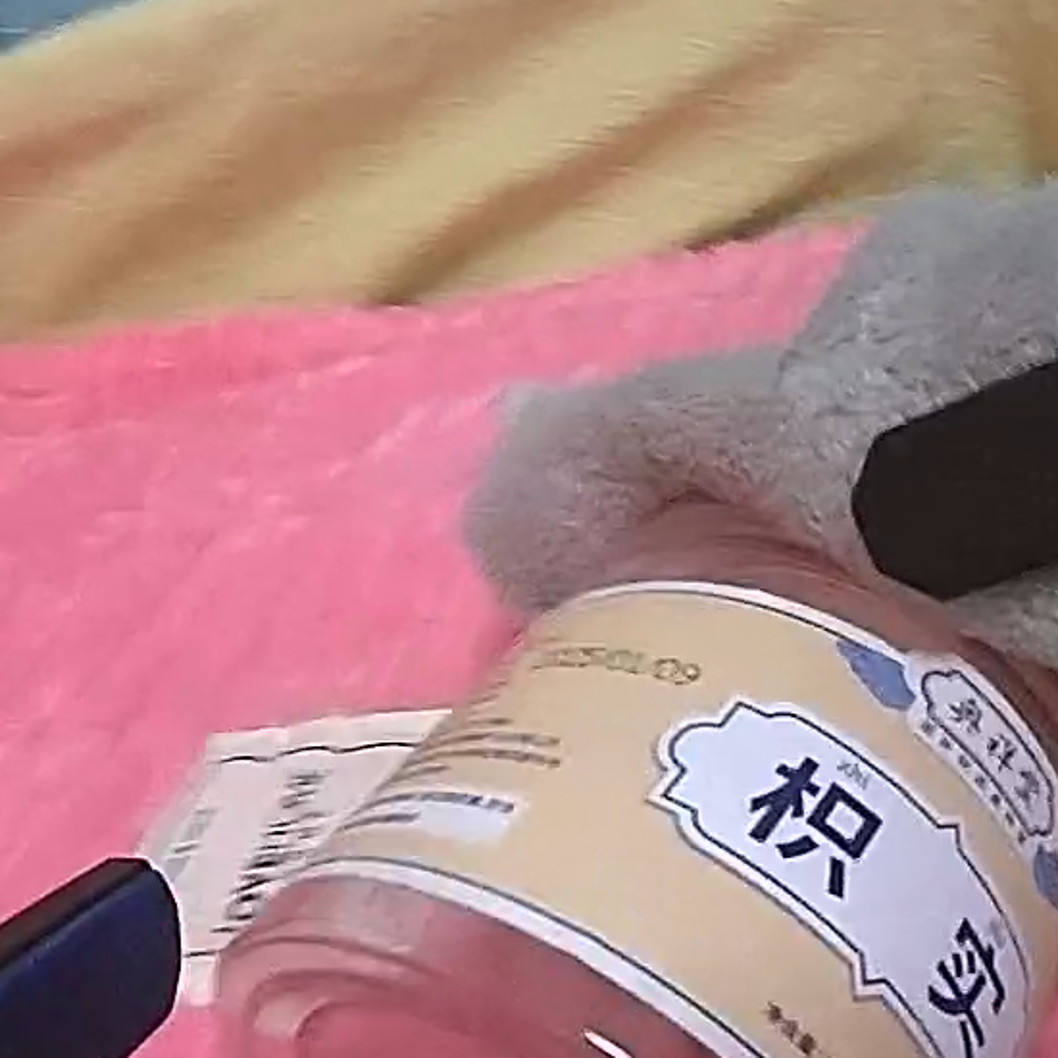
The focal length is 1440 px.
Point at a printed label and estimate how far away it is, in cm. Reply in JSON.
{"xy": [791, 828], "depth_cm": 12.8}
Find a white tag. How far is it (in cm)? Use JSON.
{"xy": [268, 793], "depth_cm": 28.2}
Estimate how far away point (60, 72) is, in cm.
52.5
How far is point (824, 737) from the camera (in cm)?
13.5
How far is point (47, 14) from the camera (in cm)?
70.9
